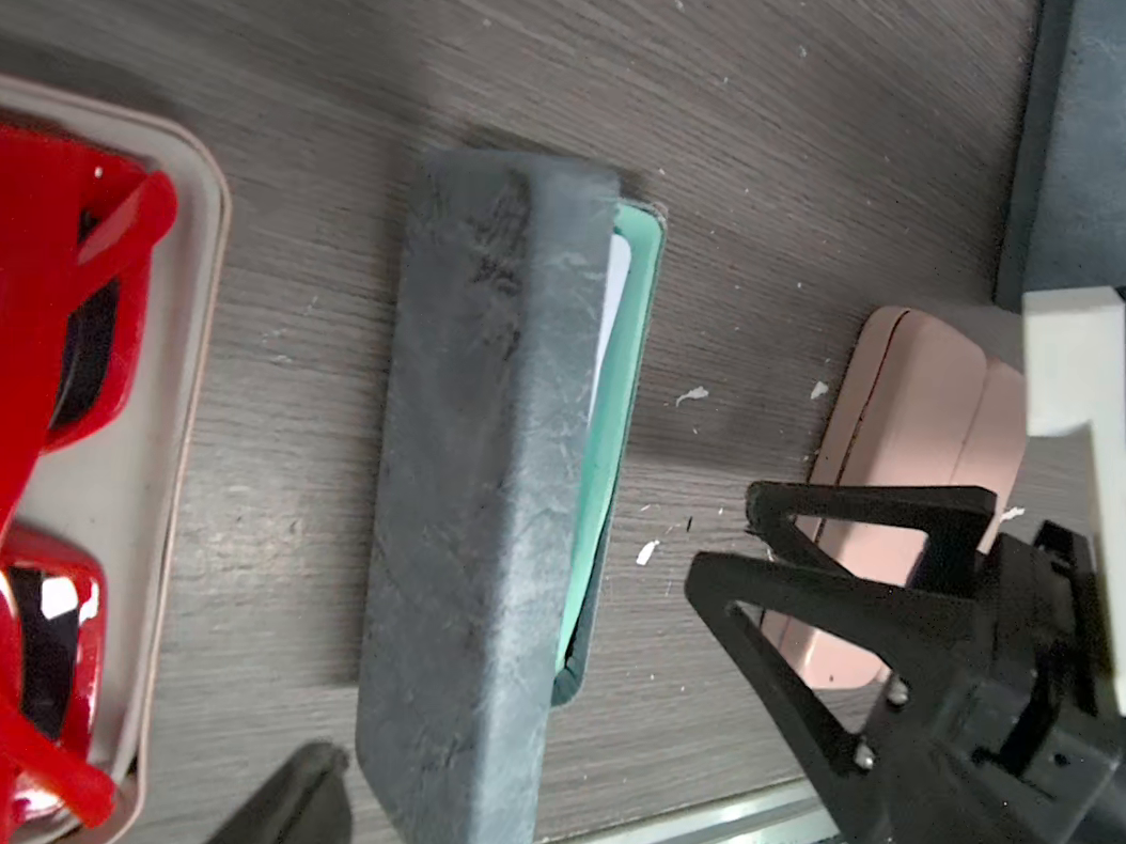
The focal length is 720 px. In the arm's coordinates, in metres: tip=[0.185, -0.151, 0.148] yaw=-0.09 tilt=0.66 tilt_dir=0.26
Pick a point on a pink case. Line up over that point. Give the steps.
Pink case: at (927, 415)
Spot straight below the gripper: (317, 477)
Offset right in the image ≈ 0.249 m
Offset up in the image ≈ -0.019 m (as if seen from straight overhead; perspective puts the point's pixel above the landing spot)
Image right, in the arm's axes = (cos(yaw), sin(yaw)) = (cos(-0.09), sin(-0.09)) = (0.996, -0.090)
Image up, in the arm's axes = (-sin(yaw), cos(yaw)) = (0.090, 0.996)
Move = offset right × image right + offset up × image up = 0.249 × (0.996, -0.090) + (-0.019) × (0.090, 0.996) = (0.246, -0.041) m
Target = tip + move = (0.185, -0.151) + (0.246, -0.041) = (0.431, -0.192) m
Distance to move = √(0.246² + (-0.041)²) = 0.249 m
Lined up before moving (within 0.02 m)? 0.249 ≥ 0.02, so no
